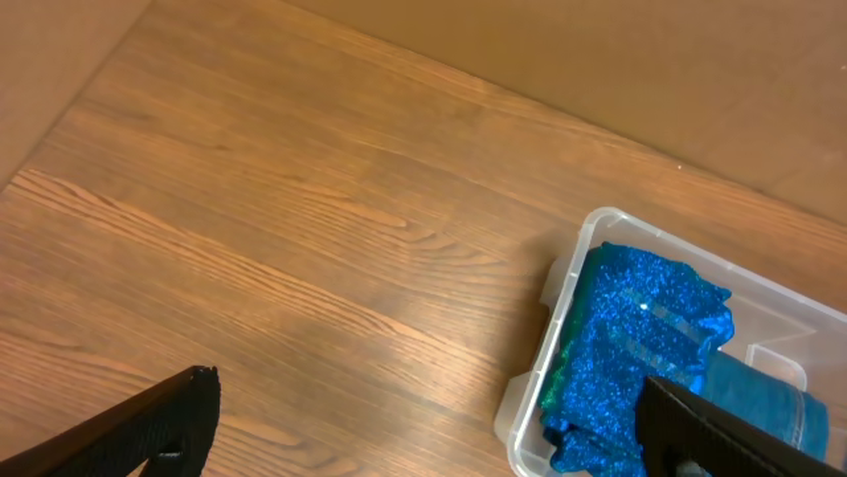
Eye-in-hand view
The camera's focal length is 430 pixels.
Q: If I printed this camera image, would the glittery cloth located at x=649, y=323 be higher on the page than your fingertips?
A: Yes.
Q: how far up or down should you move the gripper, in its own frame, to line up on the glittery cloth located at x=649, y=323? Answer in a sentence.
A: The TCP, moving up or down in the gripper frame to center on the glittery cloth located at x=649, y=323, needs to go 7.4 in down.
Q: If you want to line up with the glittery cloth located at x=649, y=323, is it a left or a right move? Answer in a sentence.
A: Aligning the TCP with the glittery cloth located at x=649, y=323 requires a shift to the right.
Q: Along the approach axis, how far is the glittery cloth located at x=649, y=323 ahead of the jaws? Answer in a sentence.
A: In the pointing direction, the distance still to close between the jaws and the glittery cloth located at x=649, y=323 is 10.7 in.
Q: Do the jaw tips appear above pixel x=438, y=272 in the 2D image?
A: No.
